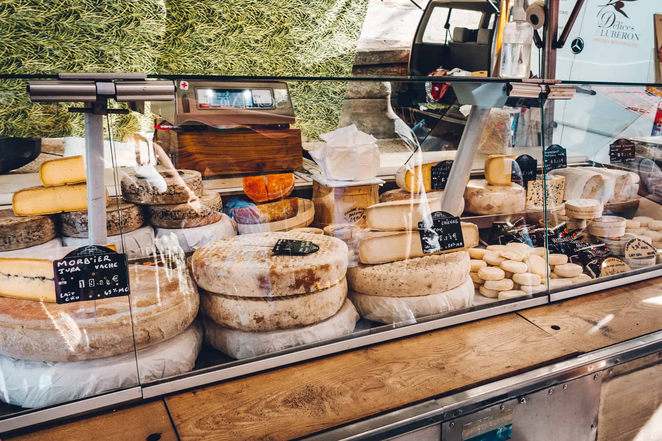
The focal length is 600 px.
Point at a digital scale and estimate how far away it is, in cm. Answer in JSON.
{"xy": [229, 127], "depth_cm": 139.7}
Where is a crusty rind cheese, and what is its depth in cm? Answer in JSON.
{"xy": [269, 267], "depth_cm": 136.5}
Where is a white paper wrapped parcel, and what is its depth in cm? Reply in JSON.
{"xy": [348, 154], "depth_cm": 156.3}
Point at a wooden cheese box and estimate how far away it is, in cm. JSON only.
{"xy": [232, 149], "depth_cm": 140.4}
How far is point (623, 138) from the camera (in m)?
2.086
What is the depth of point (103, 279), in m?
1.241
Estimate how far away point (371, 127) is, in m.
1.619
